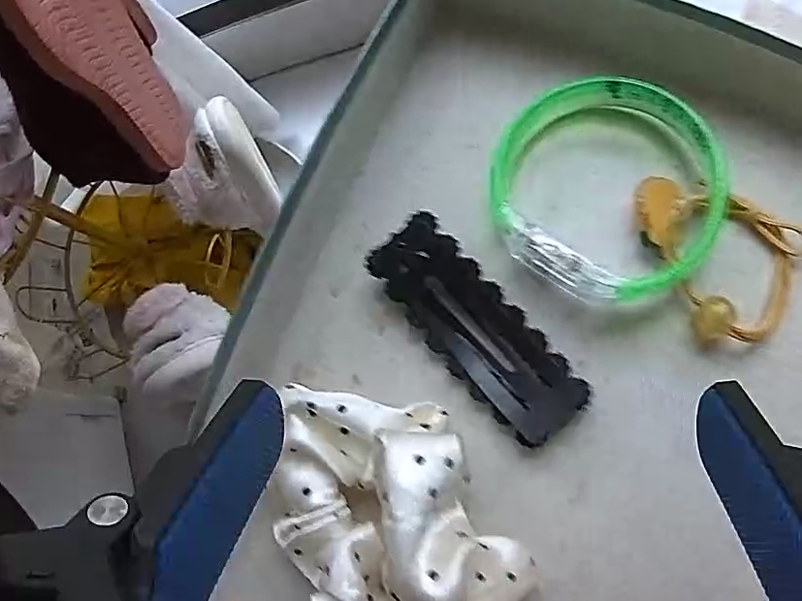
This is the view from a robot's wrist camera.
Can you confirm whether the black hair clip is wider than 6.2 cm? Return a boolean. false
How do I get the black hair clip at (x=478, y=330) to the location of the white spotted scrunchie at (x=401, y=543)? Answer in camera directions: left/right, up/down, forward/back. left 1.8 cm; down 4.5 cm; back 5.5 cm
